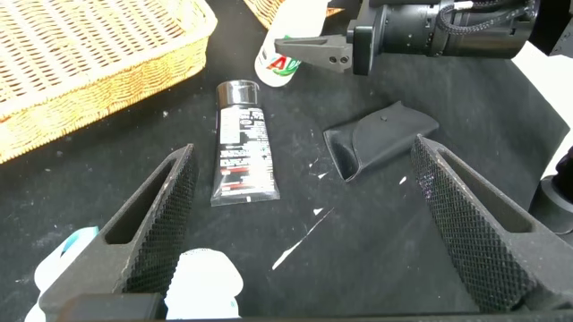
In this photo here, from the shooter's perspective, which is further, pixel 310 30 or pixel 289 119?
pixel 289 119

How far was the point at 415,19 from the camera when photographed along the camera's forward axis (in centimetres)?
24.7

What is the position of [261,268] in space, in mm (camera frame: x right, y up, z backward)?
(-19, -109, -290)

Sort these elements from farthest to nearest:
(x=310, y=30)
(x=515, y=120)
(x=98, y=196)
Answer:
(x=515, y=120) > (x=310, y=30) > (x=98, y=196)

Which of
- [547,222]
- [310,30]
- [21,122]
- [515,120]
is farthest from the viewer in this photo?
[515,120]

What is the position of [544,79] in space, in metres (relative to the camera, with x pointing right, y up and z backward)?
(0.572, 0.175, -0.621)

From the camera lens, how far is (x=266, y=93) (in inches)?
14.56

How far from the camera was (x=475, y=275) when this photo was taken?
8.7cm

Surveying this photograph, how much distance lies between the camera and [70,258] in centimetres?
19.3

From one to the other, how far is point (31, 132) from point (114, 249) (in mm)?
242

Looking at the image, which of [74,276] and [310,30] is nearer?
[74,276]

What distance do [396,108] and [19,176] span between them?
0.429 meters

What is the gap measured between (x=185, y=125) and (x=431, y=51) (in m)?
0.254

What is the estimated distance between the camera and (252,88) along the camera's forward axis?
1.015 ft

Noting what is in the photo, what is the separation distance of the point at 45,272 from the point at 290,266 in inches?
8.02

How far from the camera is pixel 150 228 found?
0.254ft

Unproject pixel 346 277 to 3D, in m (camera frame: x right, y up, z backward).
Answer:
(0.073, -0.131, -0.319)

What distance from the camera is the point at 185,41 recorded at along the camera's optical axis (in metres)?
0.277

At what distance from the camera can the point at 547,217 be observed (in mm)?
471

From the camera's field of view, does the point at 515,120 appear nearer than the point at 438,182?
No

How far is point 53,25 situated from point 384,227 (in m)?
0.438

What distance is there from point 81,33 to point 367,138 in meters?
0.350

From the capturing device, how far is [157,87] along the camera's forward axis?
12.16 inches
